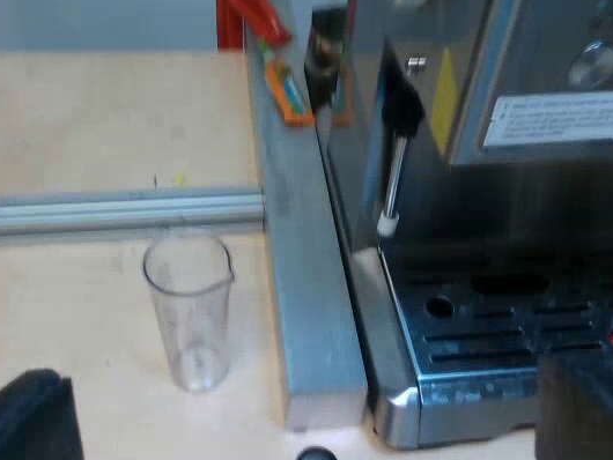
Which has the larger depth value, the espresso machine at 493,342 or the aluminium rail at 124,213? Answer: the aluminium rail
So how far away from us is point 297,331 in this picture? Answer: about 46.5 cm
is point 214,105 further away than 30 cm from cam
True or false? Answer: true
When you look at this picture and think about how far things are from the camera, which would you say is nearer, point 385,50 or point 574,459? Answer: point 574,459
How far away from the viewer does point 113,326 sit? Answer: about 52.2 cm
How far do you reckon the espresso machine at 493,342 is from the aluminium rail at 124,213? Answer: about 30.6 cm
